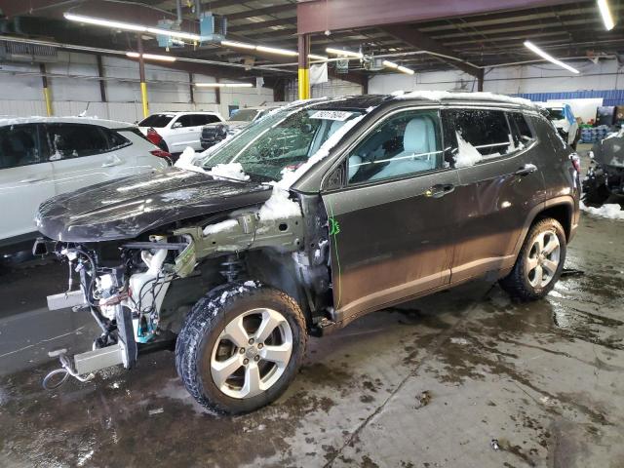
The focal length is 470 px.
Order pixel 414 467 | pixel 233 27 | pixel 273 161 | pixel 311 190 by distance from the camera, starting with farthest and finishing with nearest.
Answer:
pixel 233 27, pixel 273 161, pixel 311 190, pixel 414 467

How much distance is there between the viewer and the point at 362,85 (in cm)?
2967

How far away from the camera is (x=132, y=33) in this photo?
17062mm

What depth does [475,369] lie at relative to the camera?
3.15 meters

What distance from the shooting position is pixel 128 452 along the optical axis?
2387 mm

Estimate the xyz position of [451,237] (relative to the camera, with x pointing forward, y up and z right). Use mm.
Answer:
(3312, -24, 994)

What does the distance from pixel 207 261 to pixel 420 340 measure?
1.80 m

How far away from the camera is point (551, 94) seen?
82.2 ft

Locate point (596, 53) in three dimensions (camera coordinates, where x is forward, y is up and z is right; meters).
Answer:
(20.47, 7.94, 12.48)

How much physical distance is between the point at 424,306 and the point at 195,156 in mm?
2391

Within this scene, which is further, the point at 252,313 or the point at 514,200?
the point at 514,200

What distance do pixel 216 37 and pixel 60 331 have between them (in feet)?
26.9

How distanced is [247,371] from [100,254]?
40.1 inches

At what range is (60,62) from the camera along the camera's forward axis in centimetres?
1898

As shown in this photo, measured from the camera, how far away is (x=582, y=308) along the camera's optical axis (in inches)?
163

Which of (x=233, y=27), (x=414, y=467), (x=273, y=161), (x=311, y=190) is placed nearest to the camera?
(x=414, y=467)

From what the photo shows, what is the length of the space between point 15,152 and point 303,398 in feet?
13.1

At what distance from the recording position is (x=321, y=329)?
9.30 ft

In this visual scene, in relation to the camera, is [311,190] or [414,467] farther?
[311,190]

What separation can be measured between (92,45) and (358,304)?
18316 mm

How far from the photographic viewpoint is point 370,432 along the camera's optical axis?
2531mm

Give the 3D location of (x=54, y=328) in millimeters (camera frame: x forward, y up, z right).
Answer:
(3846, -776, -2128)

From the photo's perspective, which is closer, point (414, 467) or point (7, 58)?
point (414, 467)
